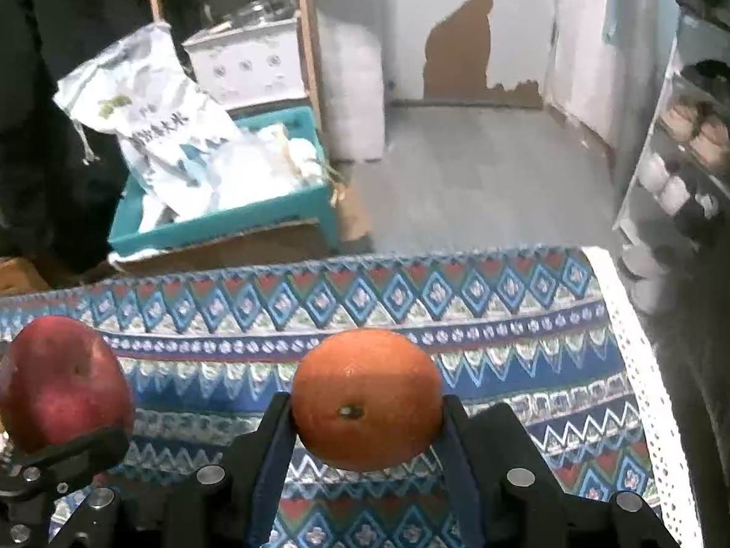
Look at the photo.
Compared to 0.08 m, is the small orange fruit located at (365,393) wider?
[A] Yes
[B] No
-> B
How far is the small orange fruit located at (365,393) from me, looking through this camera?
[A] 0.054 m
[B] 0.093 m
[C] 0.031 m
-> B
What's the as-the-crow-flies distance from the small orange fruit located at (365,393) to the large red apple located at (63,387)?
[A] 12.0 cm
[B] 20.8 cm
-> A
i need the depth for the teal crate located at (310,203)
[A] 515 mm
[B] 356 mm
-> A
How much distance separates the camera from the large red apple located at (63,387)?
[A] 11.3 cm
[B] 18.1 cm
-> A
